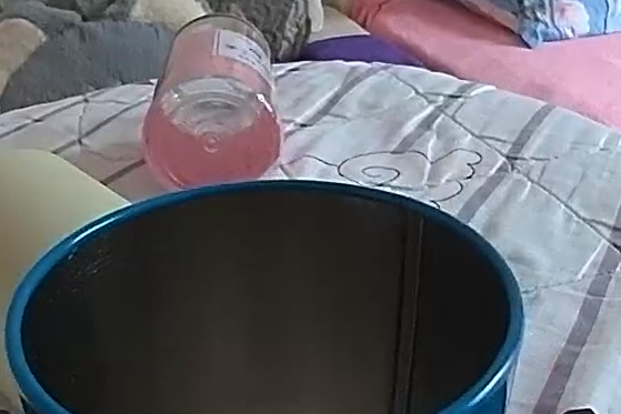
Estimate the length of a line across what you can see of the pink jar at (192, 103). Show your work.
Physical size ~ 6.1 cm
Endpoints: (147, 111), (273, 91)
Size in the image = sqrt((273 - 147)**2 + (111 - 91)**2) = 128 px
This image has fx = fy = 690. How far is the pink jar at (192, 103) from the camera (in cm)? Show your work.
Depth = focal length * physical size / size in the image = 690 * 6.1 / 128 = 32.9 cm
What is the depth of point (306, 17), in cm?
111.0
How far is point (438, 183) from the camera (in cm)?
33.2
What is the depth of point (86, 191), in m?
0.21
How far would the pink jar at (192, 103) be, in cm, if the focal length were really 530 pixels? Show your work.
Depth = focal length * physical size / size in the image = 530 * 6.1 / 128 = 25.3 cm
